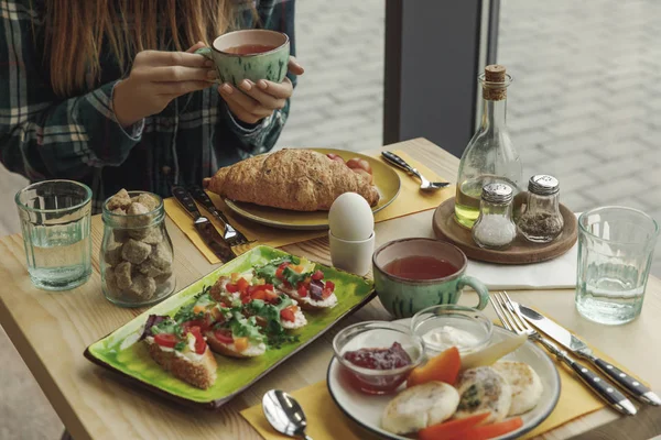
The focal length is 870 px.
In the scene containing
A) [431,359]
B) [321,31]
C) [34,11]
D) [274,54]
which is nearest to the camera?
[431,359]

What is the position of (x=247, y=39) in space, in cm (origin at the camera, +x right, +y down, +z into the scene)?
(-14, -30, 145)

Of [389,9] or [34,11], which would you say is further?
[389,9]

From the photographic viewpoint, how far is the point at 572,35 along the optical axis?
2600mm

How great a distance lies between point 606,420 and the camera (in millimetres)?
1034

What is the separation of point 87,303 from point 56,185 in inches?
8.7

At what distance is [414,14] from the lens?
2650 mm

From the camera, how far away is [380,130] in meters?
3.40

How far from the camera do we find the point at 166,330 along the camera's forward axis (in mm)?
1133

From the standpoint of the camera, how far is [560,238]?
1.41 metres

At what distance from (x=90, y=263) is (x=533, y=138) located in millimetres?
1820

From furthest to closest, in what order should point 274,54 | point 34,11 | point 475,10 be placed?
point 475,10 > point 34,11 > point 274,54

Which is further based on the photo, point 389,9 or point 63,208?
point 389,9

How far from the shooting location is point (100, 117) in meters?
1.63

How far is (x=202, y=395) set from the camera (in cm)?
106

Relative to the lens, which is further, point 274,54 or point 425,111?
point 425,111

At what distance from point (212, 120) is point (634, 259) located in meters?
0.99

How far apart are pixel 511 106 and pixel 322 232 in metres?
1.58

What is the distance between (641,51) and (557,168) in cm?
51

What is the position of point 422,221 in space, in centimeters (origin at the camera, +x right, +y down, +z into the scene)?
(16, 0, 152)

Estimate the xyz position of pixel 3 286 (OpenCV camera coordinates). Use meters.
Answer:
(-0.51, 0.10, 1.35)

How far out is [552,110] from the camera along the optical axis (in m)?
2.79

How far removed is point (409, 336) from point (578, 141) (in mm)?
1825
